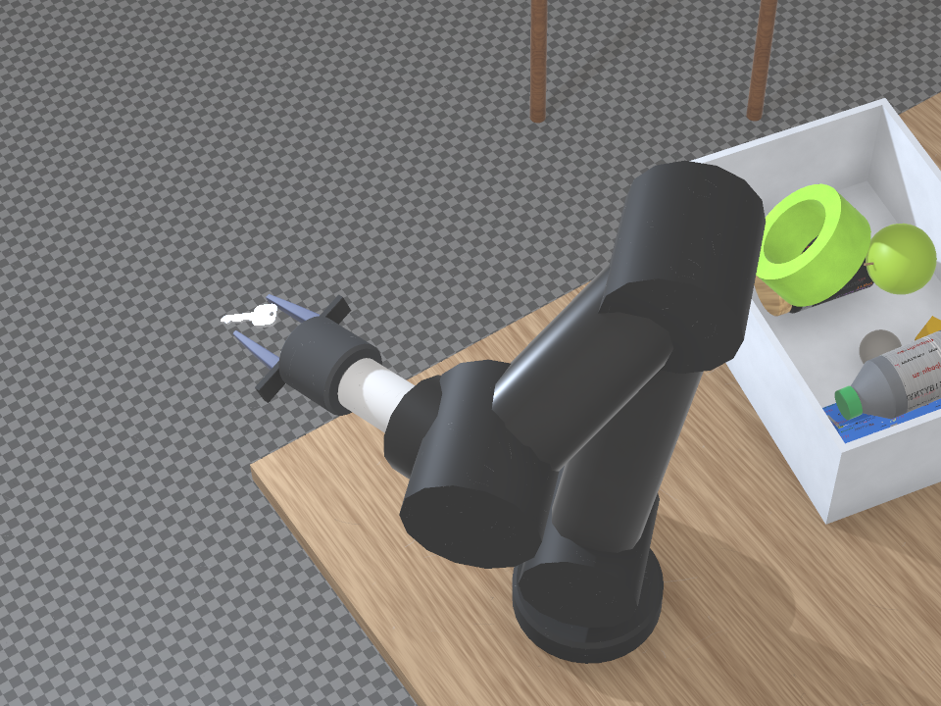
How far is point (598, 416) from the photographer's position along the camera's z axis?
1.488m

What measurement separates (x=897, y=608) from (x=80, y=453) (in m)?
1.619

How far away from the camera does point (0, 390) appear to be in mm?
3239

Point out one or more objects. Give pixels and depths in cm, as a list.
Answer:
- bottle [895,381]: 190.6 cm

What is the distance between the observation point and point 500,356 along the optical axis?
2082 millimetres

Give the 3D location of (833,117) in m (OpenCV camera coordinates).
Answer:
(0.377, -0.245, 2.113)

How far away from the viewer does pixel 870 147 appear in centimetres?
217.2

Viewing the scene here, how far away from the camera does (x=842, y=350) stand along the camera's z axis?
2.074 m

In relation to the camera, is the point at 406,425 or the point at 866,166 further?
the point at 866,166

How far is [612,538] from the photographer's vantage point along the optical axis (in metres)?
1.743

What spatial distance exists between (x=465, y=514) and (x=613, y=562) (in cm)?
31.9

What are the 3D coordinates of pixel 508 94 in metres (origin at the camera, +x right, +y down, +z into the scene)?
(0.067, -0.459, 3.621)

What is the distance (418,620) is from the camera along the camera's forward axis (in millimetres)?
1894

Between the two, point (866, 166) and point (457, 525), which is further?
point (866, 166)

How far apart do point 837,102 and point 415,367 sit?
0.935 metres

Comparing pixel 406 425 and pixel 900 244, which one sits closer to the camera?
pixel 406 425

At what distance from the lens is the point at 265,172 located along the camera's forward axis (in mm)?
3517

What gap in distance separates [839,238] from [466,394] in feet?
1.931
